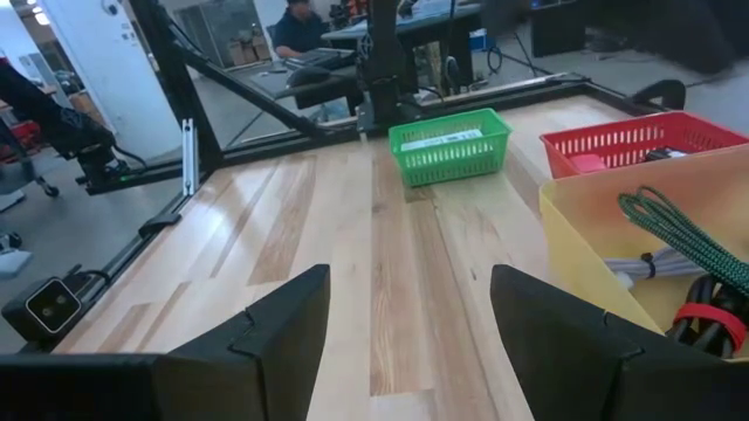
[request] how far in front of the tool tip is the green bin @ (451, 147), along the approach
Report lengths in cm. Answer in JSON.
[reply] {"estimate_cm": 37.7}
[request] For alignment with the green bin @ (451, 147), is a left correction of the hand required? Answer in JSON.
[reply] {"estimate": false}
